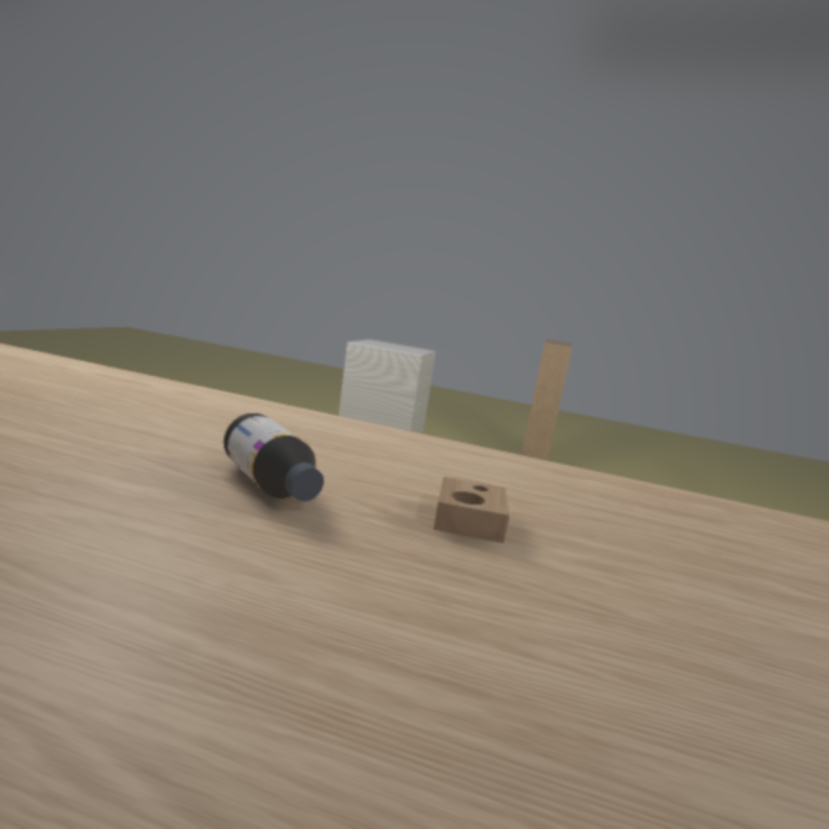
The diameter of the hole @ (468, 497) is 1.2 in.
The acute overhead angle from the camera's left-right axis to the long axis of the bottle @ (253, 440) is 52°.
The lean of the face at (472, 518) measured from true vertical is 0°.
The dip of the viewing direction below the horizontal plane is 13°.
